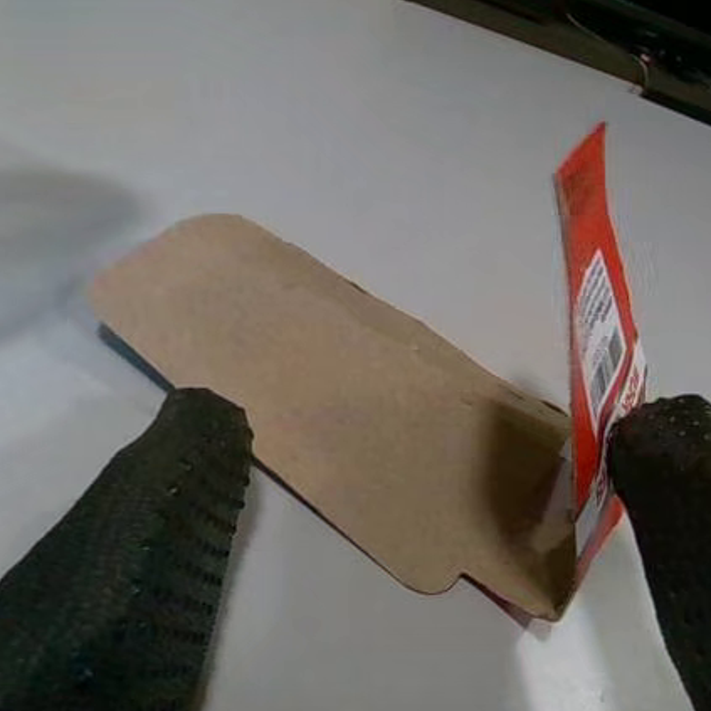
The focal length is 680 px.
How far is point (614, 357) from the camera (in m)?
0.109
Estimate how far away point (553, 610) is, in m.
0.111
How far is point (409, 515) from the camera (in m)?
0.116
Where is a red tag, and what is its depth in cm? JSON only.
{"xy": [609, 368], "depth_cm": 10.8}
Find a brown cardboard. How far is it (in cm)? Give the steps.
Position in the image: (421, 452)
Endpoints: (114, 264), (574, 556)
Span in the image = sqrt((574 - 114)^2 + (556 - 264)^2) = 545 px
Physical span ≈ 10.8 cm
Depth = focal length * physical span / span in the image = 680 * 10.8 / 545 = 13.5 cm
